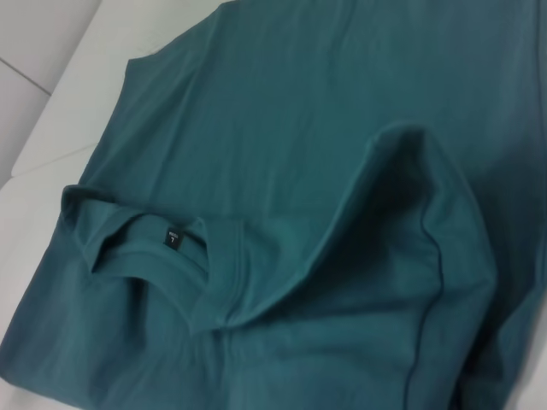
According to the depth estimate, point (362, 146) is 339 millimetres from the camera.
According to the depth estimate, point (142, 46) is 768 millimetres from the camera.
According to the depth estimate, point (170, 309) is 385 millimetres from the camera.
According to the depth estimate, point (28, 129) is 942 millimetres from the camera.
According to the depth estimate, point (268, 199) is 375 millimetres from the camera.
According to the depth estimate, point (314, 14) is 461 millimetres from the camera.
